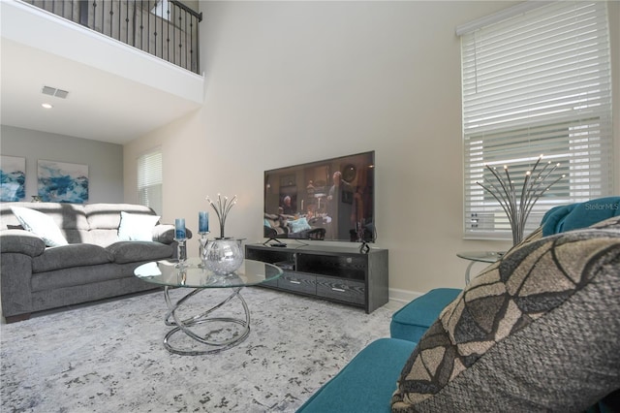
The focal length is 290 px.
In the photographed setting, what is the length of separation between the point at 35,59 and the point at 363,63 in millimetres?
3529

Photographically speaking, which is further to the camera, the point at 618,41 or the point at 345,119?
the point at 345,119

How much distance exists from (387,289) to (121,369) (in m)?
2.00

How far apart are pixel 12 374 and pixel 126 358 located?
19.6 inches

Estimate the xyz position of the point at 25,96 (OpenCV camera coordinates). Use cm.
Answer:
(-394, -152, 402)

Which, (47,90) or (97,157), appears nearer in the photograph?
(47,90)

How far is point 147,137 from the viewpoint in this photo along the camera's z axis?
580 centimetres

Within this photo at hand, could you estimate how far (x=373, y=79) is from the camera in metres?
2.83

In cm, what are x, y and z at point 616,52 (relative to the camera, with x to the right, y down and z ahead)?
(195, -97, 184)

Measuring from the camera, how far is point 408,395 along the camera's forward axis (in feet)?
1.52

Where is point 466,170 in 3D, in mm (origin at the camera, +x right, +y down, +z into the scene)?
(1262, -293, 2342)

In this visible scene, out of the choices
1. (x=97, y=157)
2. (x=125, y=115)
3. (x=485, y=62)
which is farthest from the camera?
(x=97, y=157)

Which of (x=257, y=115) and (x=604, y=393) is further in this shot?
(x=257, y=115)

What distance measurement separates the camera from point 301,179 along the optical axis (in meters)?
2.98

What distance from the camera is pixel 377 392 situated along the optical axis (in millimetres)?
616

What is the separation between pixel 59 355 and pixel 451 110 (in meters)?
3.16

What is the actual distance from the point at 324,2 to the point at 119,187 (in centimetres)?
578

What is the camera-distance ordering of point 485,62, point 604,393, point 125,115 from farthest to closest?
point 125,115 → point 485,62 → point 604,393

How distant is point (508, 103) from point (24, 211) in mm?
4243

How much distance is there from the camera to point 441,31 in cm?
247

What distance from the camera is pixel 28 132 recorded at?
17.4 feet

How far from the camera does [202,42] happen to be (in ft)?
15.7

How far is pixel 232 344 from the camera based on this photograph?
5.74 ft
